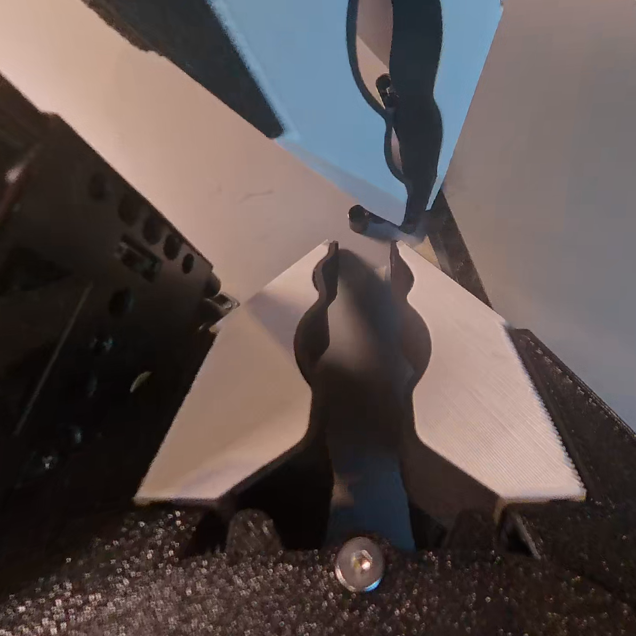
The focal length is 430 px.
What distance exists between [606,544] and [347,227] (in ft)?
0.40

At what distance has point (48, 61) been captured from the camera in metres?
0.18

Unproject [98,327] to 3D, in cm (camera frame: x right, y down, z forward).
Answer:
(-3.8, 0.1, 8.3)

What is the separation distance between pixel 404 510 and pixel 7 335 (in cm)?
11.5

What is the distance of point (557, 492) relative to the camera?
6.2 centimetres

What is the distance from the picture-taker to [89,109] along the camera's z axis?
178mm

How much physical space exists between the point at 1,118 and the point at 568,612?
9.0 centimetres

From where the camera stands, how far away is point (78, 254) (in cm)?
7.5

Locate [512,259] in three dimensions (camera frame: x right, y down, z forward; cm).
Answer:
(7.2, -2.2, 14.6)

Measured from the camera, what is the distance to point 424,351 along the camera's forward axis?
0.320 feet

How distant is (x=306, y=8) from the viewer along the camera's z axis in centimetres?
7.2

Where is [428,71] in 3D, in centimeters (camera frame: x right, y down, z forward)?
(2.7, -5.9, 9.5)

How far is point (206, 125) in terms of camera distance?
0.17 m

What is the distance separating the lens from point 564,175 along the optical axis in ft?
0.49

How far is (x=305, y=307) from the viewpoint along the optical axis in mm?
104
